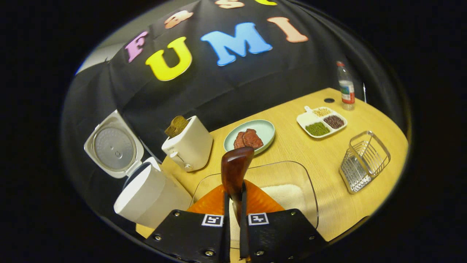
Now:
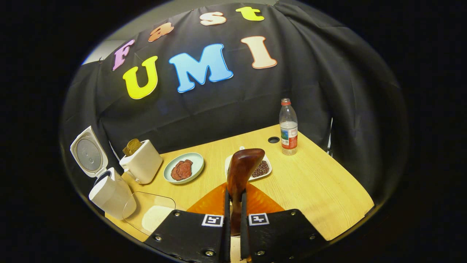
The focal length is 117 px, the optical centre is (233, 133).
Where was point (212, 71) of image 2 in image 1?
[251, 45]
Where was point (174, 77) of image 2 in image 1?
[211, 52]
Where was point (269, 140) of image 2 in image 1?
[325, 101]
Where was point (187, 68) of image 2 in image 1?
[223, 43]
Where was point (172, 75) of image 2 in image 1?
[207, 50]
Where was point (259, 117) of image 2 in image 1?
[305, 86]
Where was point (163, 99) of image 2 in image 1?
[200, 75]
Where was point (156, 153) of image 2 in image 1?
[206, 131]
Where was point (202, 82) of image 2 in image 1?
[243, 54]
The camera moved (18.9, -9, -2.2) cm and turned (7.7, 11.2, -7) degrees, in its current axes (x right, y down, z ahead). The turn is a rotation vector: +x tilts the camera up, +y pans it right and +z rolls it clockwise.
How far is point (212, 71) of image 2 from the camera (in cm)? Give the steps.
Match in image 1: (251, 45)
Lens distortion: too large to triangulate
Depth ≈ 58.6 cm
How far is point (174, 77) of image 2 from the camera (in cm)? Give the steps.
Match in image 1: (211, 52)
Lens distortion: too large to triangulate
Depth ≈ 58.0 cm
